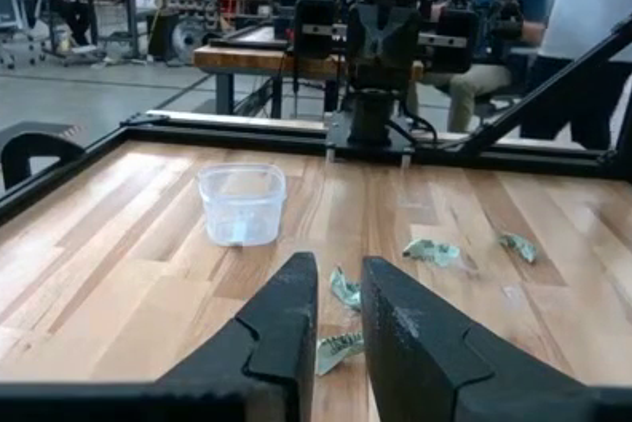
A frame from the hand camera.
Question: Approach-axis distance from fingertips to the container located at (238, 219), please.
(a) 20cm
(b) 36cm
(c) 7cm
(d) 12cm
Answer: b

Question: Does the end effector need a leftward or rightward shift to align with the container?
(a) left
(b) right
Answer: a

